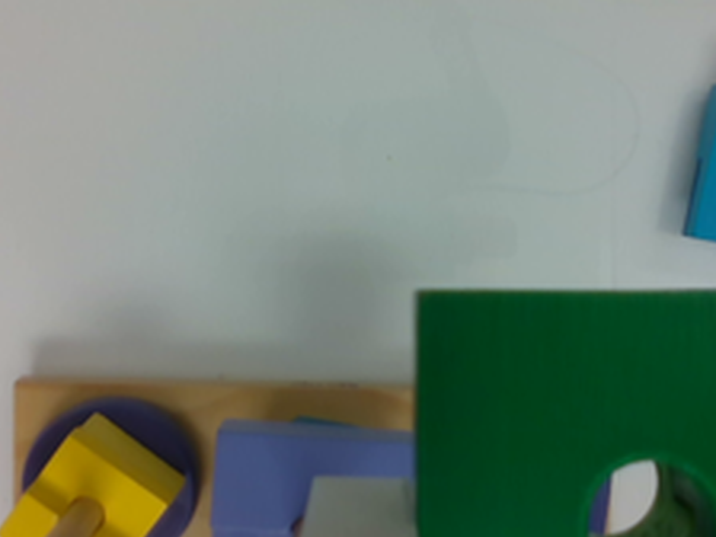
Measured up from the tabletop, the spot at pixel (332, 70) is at 0.000 metres.
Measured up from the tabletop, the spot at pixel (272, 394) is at 0.015 metres.
